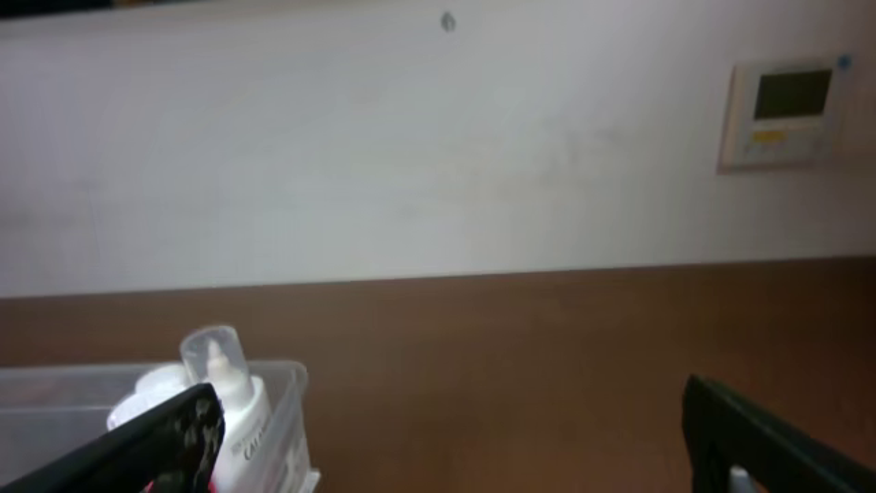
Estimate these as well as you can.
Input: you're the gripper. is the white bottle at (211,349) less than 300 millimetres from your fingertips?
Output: yep
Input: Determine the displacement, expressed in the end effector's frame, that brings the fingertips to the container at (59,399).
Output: left by 268 millimetres, down by 159 millimetres and forward by 166 millimetres
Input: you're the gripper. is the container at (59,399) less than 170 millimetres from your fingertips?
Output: nope
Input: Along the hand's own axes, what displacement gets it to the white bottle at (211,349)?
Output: left by 128 millimetres, down by 89 millimetres and forward by 133 millimetres
